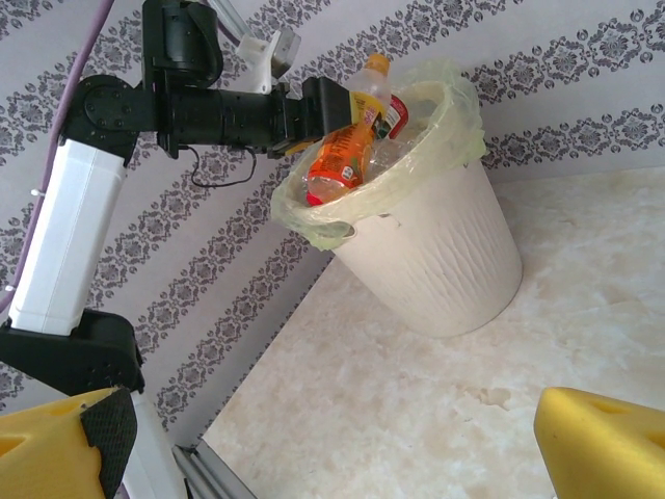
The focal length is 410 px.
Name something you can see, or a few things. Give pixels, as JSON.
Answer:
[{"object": "clear liner", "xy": [343, 213]}]

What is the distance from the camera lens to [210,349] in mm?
883

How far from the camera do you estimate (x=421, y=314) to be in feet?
1.950

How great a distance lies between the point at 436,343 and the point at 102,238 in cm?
47.3

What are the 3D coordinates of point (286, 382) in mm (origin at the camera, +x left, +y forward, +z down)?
(88, 775, 243)

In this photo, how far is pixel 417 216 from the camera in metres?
0.473

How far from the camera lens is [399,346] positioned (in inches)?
26.23

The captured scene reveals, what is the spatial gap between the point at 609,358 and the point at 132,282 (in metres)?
0.774

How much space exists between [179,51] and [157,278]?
0.547 metres

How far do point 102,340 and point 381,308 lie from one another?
1.577 feet

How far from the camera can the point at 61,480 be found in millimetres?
70

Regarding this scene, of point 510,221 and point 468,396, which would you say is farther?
point 510,221

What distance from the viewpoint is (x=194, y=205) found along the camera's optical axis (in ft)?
2.787

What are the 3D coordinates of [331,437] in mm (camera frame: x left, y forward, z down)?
(1, 619, 278)

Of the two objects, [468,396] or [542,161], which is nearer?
[468,396]

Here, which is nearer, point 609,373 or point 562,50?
point 609,373

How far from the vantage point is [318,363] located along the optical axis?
2.478 feet

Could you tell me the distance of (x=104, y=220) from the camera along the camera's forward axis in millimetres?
388
